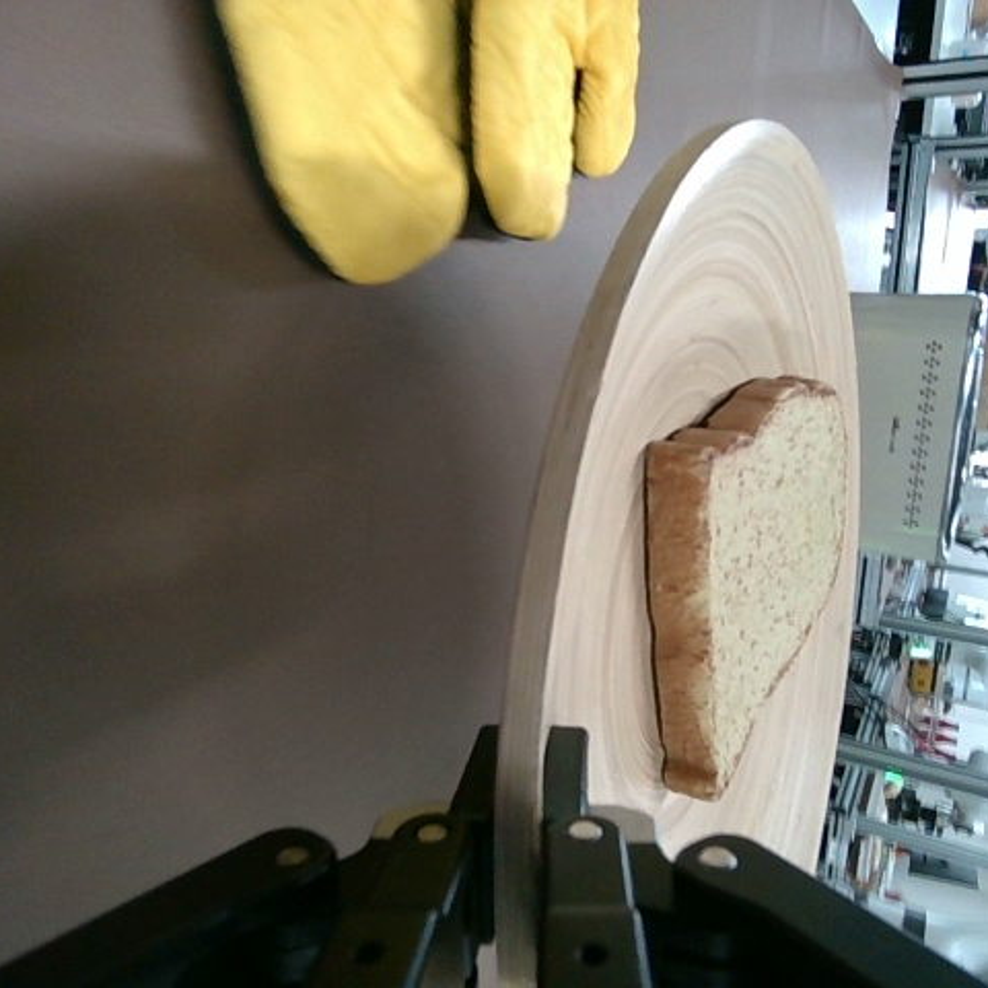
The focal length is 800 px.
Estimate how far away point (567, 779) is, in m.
0.139
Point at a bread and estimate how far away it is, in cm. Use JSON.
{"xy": [744, 488], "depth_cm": 22.8}
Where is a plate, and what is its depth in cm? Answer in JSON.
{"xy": [721, 293], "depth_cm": 23.0}
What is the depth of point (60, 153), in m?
0.178
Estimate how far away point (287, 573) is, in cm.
25.4
